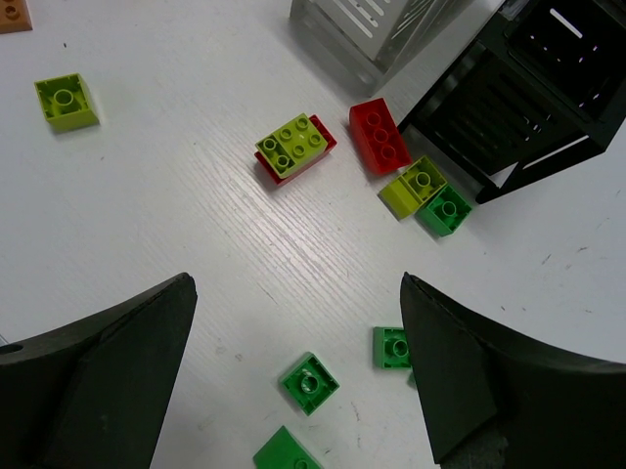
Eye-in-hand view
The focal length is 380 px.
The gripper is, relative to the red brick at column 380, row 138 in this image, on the left.
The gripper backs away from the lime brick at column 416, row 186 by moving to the left.
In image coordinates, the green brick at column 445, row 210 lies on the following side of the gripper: right.
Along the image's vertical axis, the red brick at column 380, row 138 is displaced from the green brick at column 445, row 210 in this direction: up.
